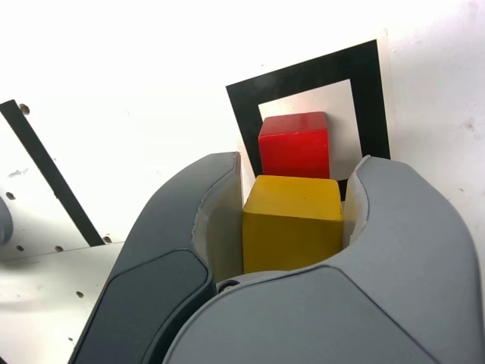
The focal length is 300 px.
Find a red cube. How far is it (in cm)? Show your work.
Pixel: (295, 145)
Opposite edges: (258, 145), (329, 145)
Span in the image = 329 − 258 = 71 px
Actual span ≈ 4.1 cm
Distance from the camera = focal length × actual span / span in the image = 300 × 4.1 / 71 = 17.3 cm
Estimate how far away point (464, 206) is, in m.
0.21
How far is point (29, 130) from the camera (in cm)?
24.9
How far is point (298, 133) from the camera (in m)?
0.17
